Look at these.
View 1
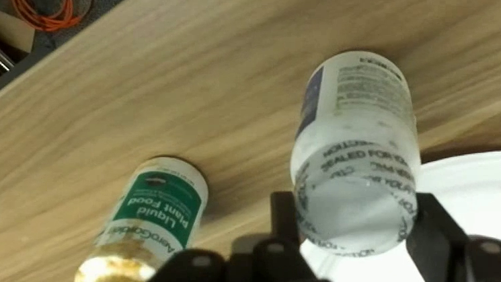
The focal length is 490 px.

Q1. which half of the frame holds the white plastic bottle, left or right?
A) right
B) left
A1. A

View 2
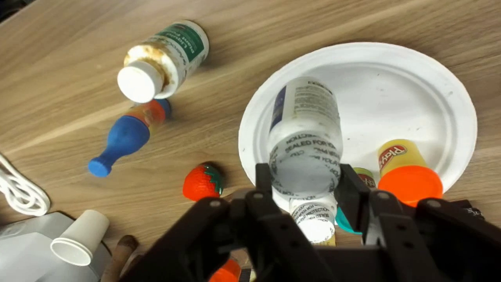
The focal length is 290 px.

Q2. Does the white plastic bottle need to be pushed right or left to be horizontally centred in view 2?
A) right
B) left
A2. A

